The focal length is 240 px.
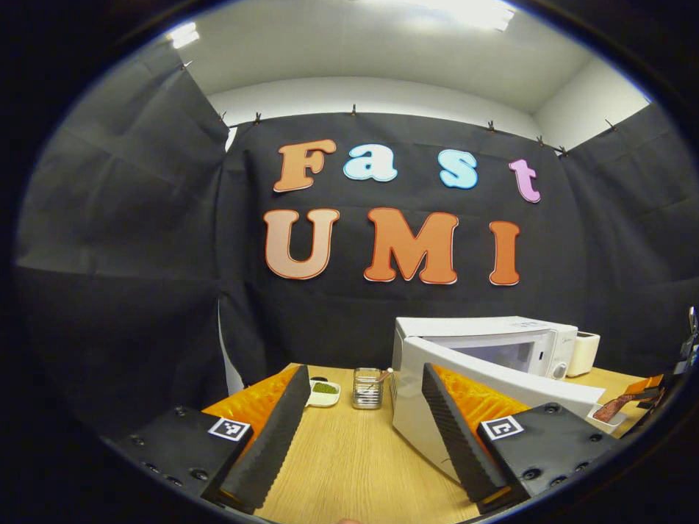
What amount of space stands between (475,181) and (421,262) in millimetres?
513

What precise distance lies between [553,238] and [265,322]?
1.399 meters

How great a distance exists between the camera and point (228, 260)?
2.900 ft

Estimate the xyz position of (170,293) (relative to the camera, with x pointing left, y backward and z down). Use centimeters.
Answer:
(58.2, -59.6, 11.1)

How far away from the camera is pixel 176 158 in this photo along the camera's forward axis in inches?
24.21

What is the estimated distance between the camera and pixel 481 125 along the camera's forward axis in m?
0.997

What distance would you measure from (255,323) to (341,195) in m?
0.701

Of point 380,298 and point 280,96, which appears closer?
point 380,298

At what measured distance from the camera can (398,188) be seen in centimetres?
91.5

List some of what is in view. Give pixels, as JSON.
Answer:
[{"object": "white toaster", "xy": [585, 353]}, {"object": "meat", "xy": [616, 406]}, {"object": "white microwave", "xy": [480, 337]}, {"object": "glass jar", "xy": [367, 387]}]

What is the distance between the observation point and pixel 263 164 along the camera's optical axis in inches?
37.25

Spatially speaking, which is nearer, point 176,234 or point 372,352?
point 176,234

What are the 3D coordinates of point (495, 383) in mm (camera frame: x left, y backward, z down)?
(-156, -186, 150)

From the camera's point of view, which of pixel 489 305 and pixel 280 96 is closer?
pixel 489 305

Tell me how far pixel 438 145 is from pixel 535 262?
2.516ft

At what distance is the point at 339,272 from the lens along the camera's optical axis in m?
0.866

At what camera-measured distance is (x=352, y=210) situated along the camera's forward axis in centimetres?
89.7

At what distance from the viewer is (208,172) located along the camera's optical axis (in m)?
0.816
